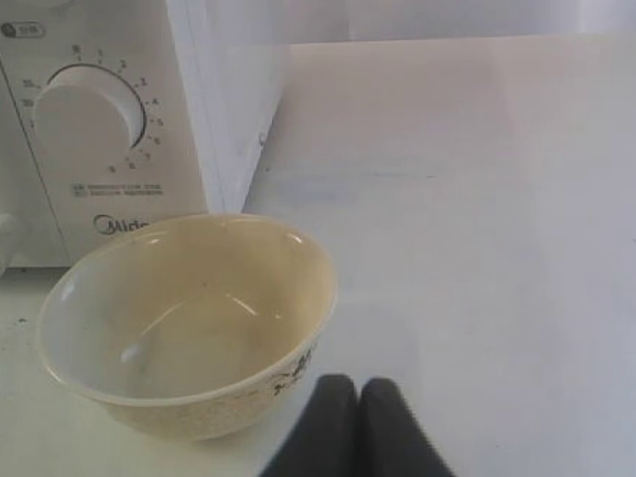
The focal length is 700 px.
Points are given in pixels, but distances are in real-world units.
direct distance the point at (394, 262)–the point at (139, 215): 5.9 inches
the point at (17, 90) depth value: 13.1 inches
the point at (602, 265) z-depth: 15.9 inches
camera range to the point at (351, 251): 17.4 inches
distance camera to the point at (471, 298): 15.4 inches
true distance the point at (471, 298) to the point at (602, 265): 3.2 inches
